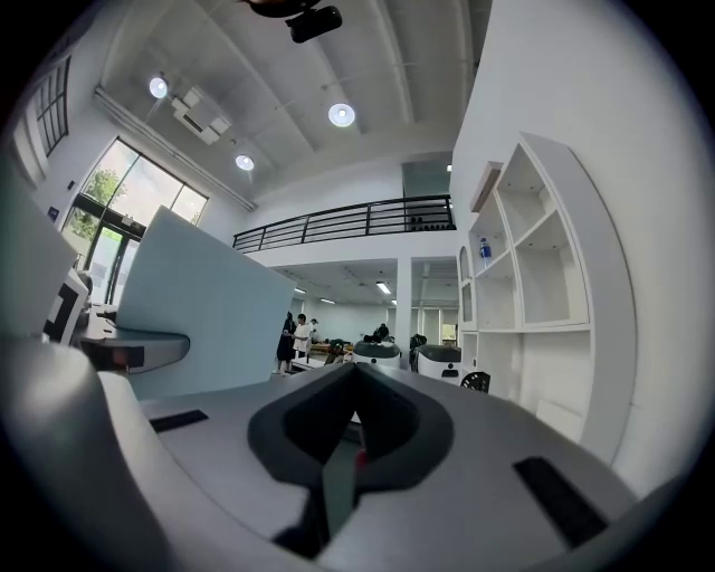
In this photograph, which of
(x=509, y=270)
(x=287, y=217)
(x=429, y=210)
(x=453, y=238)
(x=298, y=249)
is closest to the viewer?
(x=509, y=270)

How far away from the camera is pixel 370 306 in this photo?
5.845 m

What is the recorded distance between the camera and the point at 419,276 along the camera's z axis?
3.550 metres

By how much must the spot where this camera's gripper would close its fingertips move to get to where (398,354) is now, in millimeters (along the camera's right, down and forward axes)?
(421, 694, 1547)

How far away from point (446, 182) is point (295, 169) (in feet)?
13.503

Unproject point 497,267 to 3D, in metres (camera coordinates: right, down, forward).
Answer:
(0.696, -0.077, 0.702)

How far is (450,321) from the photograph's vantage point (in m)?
4.979

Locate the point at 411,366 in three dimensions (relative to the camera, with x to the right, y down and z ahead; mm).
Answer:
(705, 1114, 2046)

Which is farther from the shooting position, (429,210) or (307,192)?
(307,192)

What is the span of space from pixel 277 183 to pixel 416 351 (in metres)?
5.534

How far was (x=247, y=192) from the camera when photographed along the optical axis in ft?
15.742

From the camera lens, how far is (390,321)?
5602mm

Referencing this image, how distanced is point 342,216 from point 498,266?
318.9 cm

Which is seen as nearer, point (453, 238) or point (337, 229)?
point (453, 238)

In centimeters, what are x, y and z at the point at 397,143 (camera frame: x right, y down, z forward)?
(90.0, -324.6, 321.8)

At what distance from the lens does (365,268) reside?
3723mm

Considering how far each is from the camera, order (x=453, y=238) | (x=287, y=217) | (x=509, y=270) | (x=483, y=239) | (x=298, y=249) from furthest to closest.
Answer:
(x=287, y=217) → (x=298, y=249) → (x=453, y=238) → (x=483, y=239) → (x=509, y=270)

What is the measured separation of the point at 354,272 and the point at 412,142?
3.346m

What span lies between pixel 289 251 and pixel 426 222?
277.4cm

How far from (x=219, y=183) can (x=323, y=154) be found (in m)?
3.354

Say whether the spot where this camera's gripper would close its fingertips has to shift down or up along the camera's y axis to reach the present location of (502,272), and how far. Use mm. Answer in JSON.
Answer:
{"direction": "up", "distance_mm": 112}

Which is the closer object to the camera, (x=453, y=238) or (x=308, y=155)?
(x=453, y=238)

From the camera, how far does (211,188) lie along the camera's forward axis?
3856mm

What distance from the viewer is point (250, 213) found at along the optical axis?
4.772 m

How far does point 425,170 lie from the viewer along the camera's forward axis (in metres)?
3.407

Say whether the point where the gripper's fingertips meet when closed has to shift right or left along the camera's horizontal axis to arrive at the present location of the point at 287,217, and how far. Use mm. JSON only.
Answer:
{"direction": "left", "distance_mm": 1828}

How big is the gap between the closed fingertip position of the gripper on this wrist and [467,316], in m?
1.146
